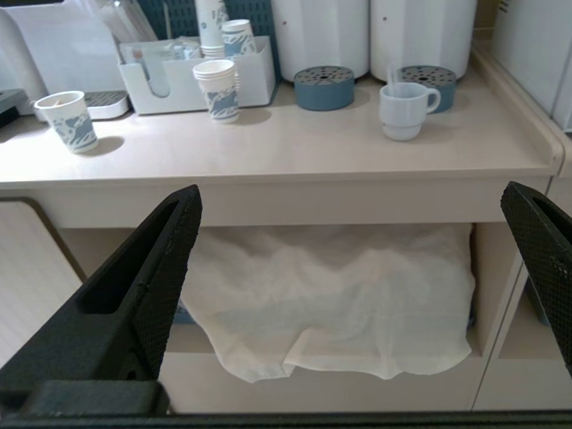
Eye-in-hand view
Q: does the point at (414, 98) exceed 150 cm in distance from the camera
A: No.
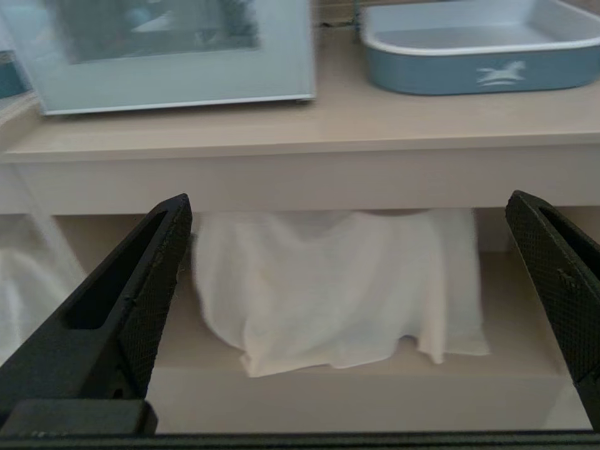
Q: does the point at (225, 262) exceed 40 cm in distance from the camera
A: Yes.
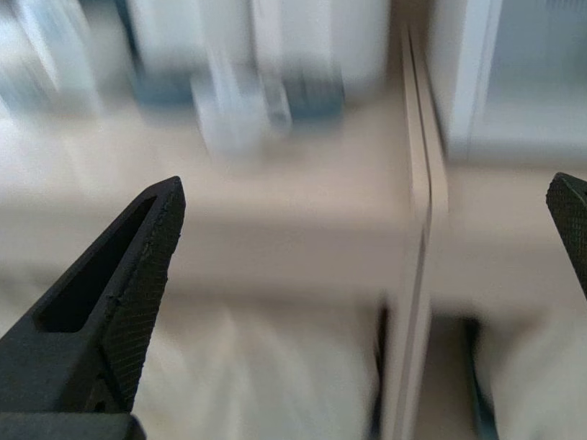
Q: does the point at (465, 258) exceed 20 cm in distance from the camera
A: Yes.
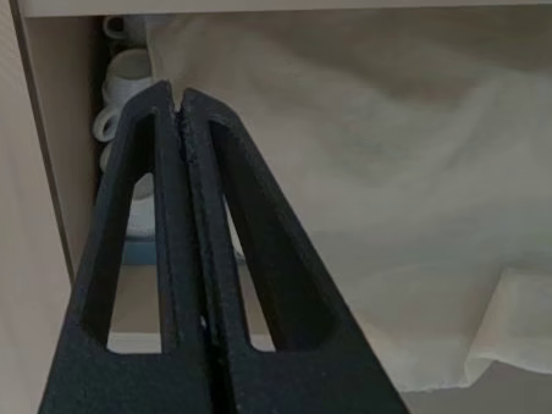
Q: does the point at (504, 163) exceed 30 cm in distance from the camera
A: Yes.
